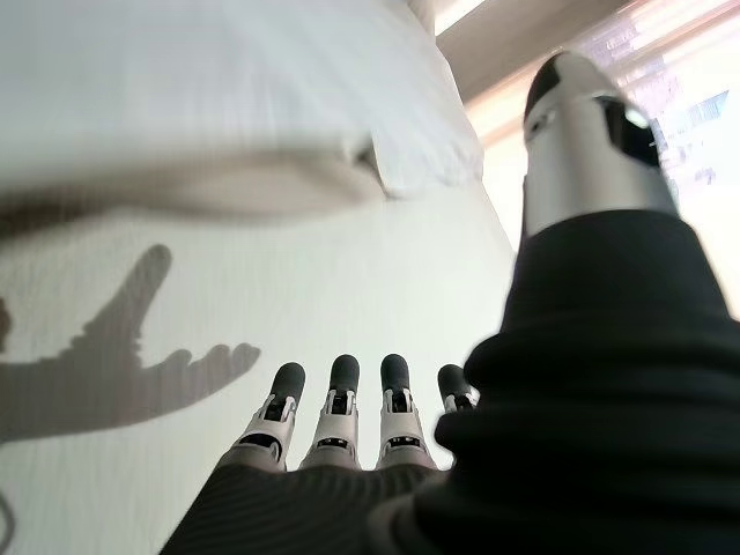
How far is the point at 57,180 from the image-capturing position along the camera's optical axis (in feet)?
0.55

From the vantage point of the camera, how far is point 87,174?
0.571ft

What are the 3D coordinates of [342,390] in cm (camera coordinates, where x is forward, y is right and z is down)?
(14.4, -1.0, 4.1)

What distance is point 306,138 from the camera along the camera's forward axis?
274 mm

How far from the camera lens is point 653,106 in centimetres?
156.4

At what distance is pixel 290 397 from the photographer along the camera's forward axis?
13.7 cm

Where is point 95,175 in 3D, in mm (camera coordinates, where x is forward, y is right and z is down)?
(176, -136, -57)

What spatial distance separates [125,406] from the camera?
0.603 feet

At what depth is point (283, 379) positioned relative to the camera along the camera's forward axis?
0.14 metres

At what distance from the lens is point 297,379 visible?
0.15 metres

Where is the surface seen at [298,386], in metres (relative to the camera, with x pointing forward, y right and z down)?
(0.146, -0.029, 0.041)

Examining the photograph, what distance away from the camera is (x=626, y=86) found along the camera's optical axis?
1.60 meters
